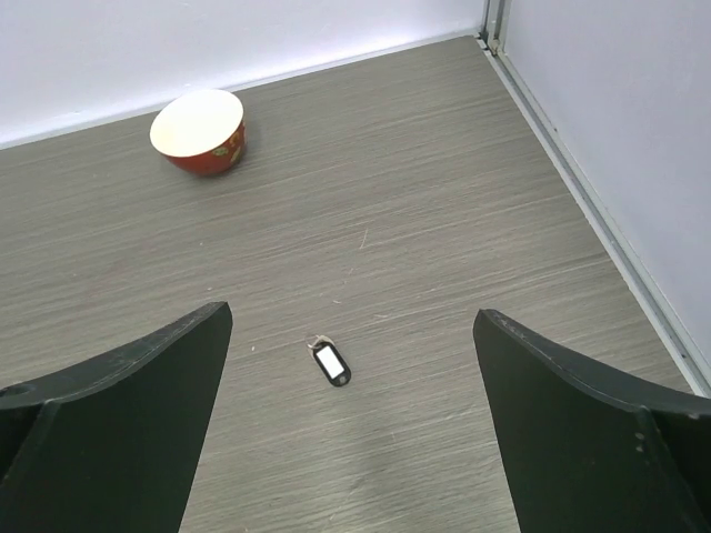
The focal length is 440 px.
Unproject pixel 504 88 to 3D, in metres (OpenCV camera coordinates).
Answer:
(0.198, -0.239, 0.581)

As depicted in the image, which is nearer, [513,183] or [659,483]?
[659,483]

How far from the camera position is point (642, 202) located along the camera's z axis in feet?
1.44

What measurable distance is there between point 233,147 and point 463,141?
281 mm

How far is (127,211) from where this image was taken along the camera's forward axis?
543 millimetres

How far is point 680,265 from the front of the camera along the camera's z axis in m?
0.41

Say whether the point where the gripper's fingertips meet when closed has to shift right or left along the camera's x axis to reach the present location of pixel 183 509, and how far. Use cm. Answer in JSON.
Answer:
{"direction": "left", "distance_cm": 4.4}

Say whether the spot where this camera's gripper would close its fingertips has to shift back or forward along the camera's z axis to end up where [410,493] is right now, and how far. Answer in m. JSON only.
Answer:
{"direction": "forward", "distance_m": 0.202}

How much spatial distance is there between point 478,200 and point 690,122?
0.20 meters

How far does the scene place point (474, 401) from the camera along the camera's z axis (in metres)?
0.38

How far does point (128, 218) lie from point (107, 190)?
0.07 metres

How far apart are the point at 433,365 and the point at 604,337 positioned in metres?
0.16

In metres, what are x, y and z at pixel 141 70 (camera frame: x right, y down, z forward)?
(-0.312, -0.283, 0.624)

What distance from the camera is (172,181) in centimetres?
56.0

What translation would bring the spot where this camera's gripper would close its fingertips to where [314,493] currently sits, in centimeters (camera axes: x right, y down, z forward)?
(-3.2, 17.1, 21.0)

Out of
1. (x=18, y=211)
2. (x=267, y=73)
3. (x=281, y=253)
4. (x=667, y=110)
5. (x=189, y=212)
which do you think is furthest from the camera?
(x=267, y=73)

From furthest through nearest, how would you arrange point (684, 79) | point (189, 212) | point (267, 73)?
point (267, 73) → point (189, 212) → point (684, 79)

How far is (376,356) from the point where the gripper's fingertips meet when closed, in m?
0.27

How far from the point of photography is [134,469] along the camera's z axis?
8.9 cm

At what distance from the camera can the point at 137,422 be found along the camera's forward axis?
9.0 cm

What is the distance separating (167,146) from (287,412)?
34.9 centimetres

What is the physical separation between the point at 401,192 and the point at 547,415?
432mm

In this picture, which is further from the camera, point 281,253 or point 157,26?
point 157,26

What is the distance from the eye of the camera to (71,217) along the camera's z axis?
55.0cm

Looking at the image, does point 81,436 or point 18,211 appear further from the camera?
point 18,211

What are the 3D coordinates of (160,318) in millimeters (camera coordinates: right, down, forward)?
(-209, 55, 460)

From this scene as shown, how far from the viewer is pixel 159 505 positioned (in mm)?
100
